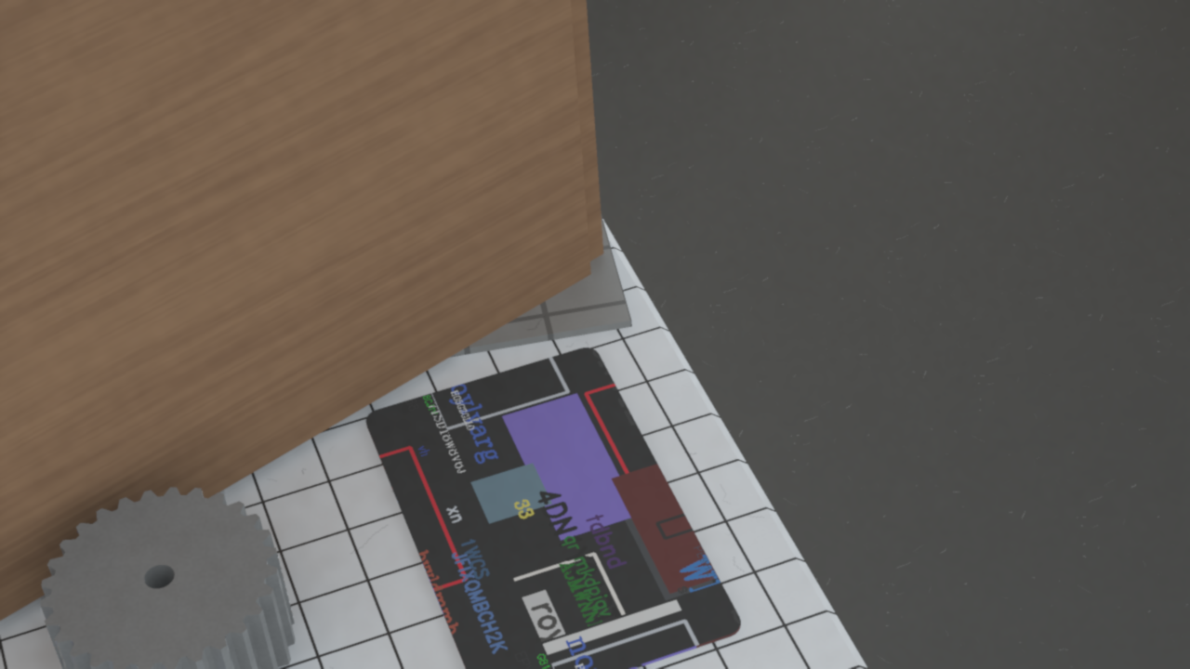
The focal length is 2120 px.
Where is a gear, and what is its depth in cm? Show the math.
Location: (169, 588)
Opposite edges: (46, 577), (283, 577)
Apparent size = 283 − 46 = 237 px
Real size ≈ 4.6 cm
Depth = focal length × real size ÷ apparent size = 2120 × 4.6 ÷ 237 = 41.1 cm
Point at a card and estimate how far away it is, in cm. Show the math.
Location: (548, 522)
Opposite edges: (427, 574), (664, 477)
Apparent size = √((664 − 427)² + (574 − 477)²) = 256 px
Real size ≈ 5.4 cm
Depth = focal length × real size ÷ apparent size = 2120 × 5.4 ÷ 256 = 44.7 cm
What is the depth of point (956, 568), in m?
1.61
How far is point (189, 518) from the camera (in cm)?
41.6
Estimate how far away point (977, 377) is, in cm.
174.9
